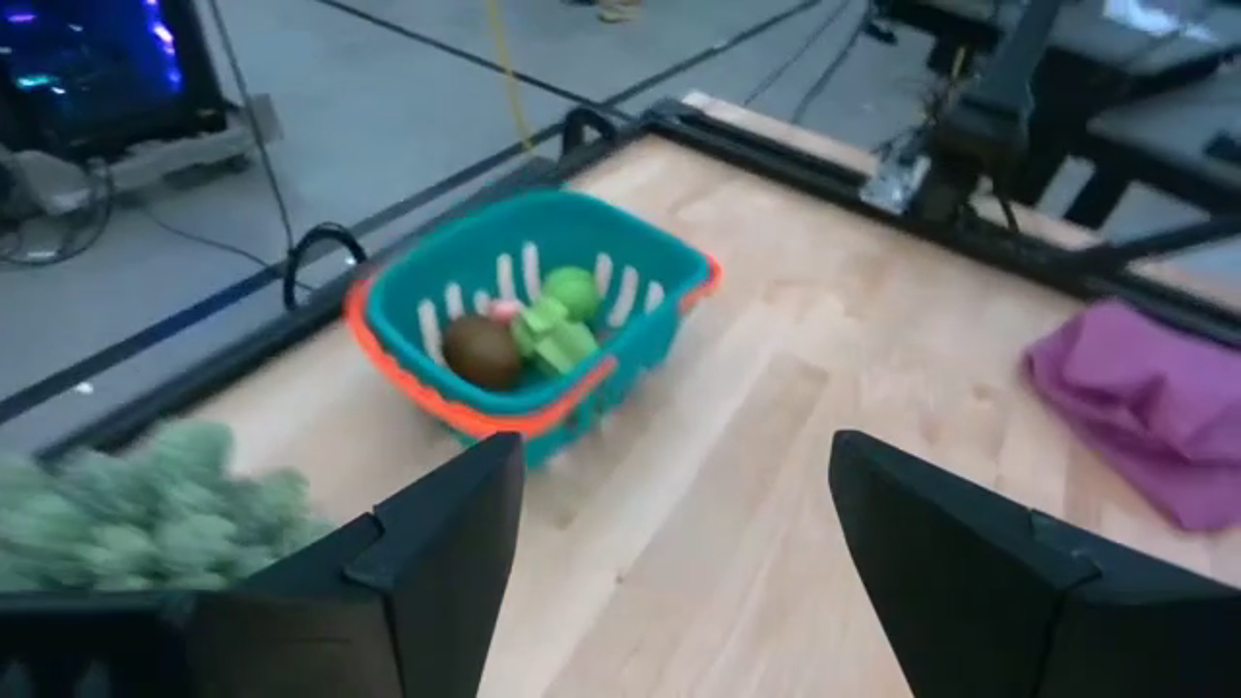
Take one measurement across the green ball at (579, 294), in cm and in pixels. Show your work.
Physical size ~ 4.7 cm
Endpoints: (554, 271), (597, 311)
Size in pixels = sqrt((597 - 554)**2 + (311 - 271)**2) = 59 px
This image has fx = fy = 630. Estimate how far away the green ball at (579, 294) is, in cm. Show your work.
Distance = focal length * physical size / size in pixels = 630 * 4.7 / 59 = 50.2 cm
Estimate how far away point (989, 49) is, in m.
0.921
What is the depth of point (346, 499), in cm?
38.8
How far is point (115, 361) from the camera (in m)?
1.506
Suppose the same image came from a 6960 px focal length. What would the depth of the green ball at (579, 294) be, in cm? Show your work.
Distance = focal length * physical size / size in pixels = 6960 * 4.7 / 59 = 554.4 cm
